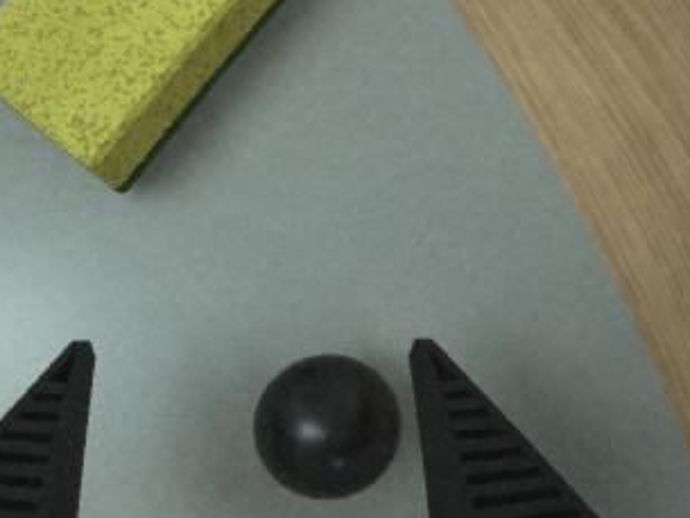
Q: Find the depth of the ball @ (326, 426).
[A] 0.144m [B] 1.408m [C] 0.659m [D] 0.309m
A: A
Q: Compute the depth of point (634, 48) in camera coordinates.
[A] 0.209m [B] 0.384m
A: A
Q: The sponge @ (139, 14) is how far from the camera?
[A] 0.037m [B] 0.017m [C] 0.078m [D] 0.166m
A: D
